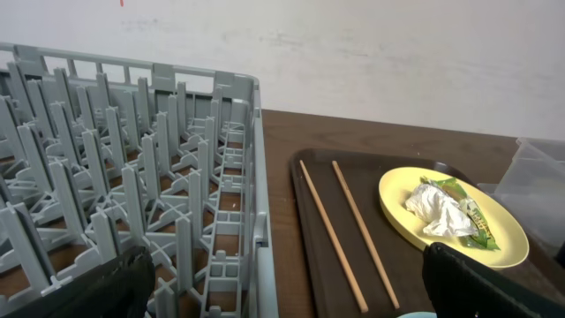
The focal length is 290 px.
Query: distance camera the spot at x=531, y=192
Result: About 38.9 cm.
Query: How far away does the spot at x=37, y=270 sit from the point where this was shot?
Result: Maybe 21.0 cm.
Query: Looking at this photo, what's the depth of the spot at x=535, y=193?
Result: 38.5 cm, roughly.
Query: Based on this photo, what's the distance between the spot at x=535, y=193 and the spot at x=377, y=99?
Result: Close to 32.8 cm.
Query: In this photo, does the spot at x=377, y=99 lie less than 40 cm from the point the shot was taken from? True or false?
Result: false
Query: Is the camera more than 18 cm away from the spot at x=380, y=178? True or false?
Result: true
